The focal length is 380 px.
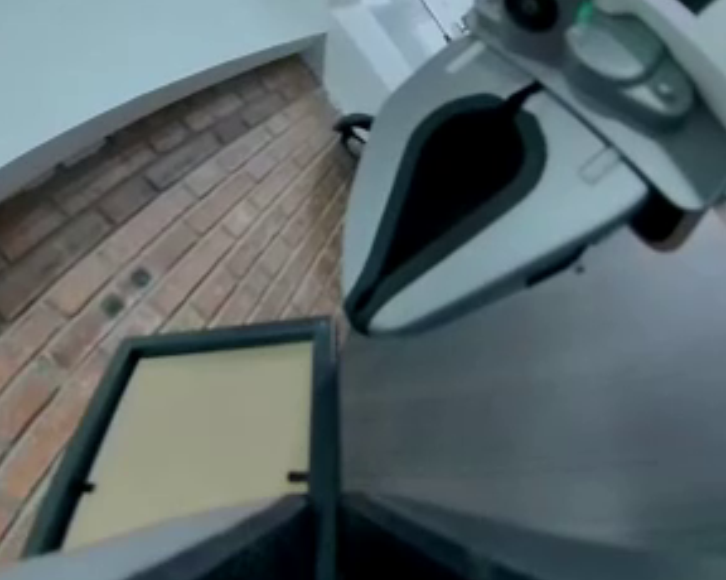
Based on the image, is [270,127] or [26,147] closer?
[26,147]

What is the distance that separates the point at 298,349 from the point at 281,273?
28.75 inches

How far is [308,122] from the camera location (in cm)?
117.9

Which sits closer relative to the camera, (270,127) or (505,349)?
(505,349)

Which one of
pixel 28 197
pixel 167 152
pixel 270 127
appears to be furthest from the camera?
pixel 270 127

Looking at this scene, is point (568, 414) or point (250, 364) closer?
point (250, 364)

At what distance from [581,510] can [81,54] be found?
37.18 inches

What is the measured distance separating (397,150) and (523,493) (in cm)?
45.8

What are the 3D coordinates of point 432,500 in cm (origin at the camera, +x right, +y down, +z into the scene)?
(10.3, 29.0, 49.0)

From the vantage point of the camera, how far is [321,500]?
0.393ft

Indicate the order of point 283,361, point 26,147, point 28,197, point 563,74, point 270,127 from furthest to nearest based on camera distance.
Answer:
point 270,127
point 28,197
point 26,147
point 283,361
point 563,74

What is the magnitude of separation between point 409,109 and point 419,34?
2.533 m

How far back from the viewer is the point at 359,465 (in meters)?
0.618

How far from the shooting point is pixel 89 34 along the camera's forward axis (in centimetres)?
48.0

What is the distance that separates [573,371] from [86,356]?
722 millimetres

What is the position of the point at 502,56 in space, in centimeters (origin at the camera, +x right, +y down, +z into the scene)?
(5.3, -8.6, 12.9)

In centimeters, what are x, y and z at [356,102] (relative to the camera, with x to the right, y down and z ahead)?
(-1.0, -69.8, 135.0)

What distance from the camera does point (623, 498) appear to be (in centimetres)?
35.3

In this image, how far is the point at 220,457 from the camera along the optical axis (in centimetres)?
13.2

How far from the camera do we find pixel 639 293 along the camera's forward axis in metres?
0.541

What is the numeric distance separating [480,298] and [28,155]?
57.1 cm

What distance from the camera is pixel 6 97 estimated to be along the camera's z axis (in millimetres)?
353

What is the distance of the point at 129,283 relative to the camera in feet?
1.880
